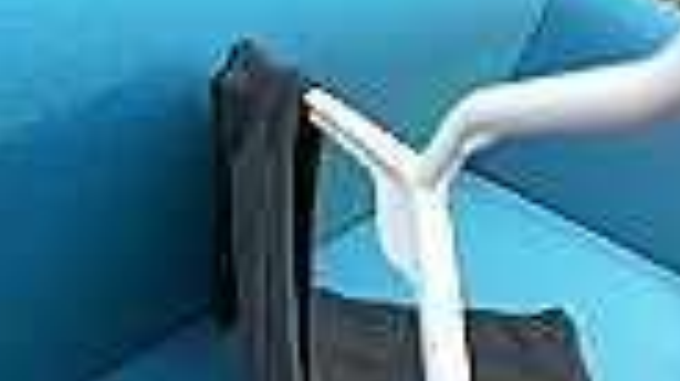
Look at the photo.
Prompt: Estimate the distance between the camera and the sofa near (35,151). (in millimetres) No need to be exact. Just the number.
Response: 267

Prompt: In terms of depth, which comes first from the camera: point (46,46) or point (124,113)?
Response: point (46,46)

Prompt: Find the distance between point (140,8) and the camera. (in millimetres) No need to be exact. Just the number.
Response: 286

Prompt: What is the distance between the camera and point (13,124) in millimetres? No need to be exact. Just the number.
Response: 252

Prompt: Taking depth into account, what's the distance between the sofa near (35,151) and point (140,8) in millimetres? No need to be exact. Just the number.
Response: 101

Prompt: Tell me if point (561,2) is nearer to the camera than 400 mm.
Response: no

Prompt: which of point (129,124) and point (572,57) does the camera see from farther away
Response: point (572,57)

